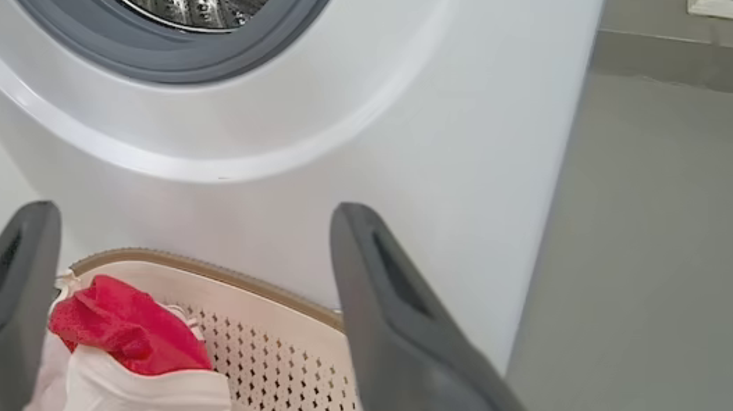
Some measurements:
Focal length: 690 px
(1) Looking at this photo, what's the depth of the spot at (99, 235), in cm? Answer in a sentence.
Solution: The spot at (99, 235) sits about 60.9 cm away.
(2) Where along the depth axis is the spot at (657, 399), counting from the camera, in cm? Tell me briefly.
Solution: Depth: 70.9 cm.
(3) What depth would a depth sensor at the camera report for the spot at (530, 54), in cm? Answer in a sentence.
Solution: That's 40.3 cm.
